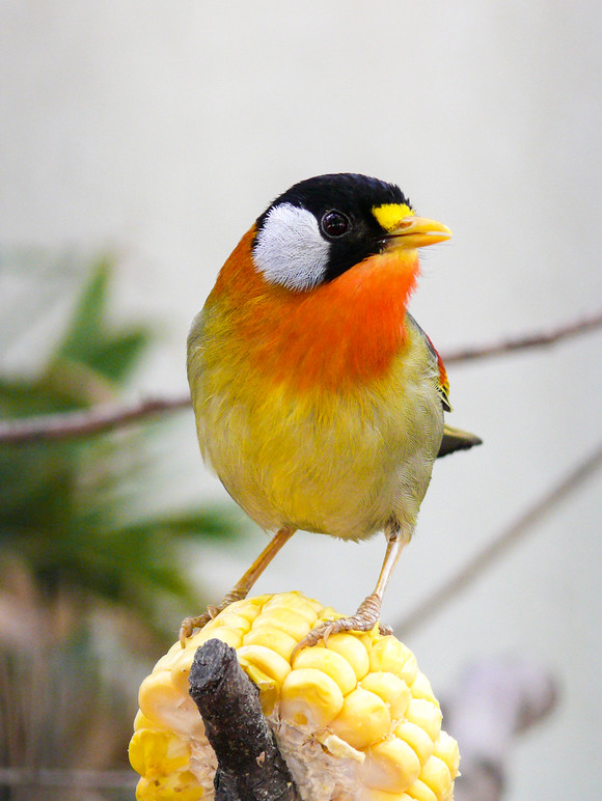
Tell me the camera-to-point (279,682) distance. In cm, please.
20.2 cm
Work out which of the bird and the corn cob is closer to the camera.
the corn cob
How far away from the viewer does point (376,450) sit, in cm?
24.4 cm
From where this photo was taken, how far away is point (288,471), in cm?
23.9 cm
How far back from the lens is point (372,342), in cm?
24.3 cm
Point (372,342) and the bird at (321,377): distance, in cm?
1.1 cm
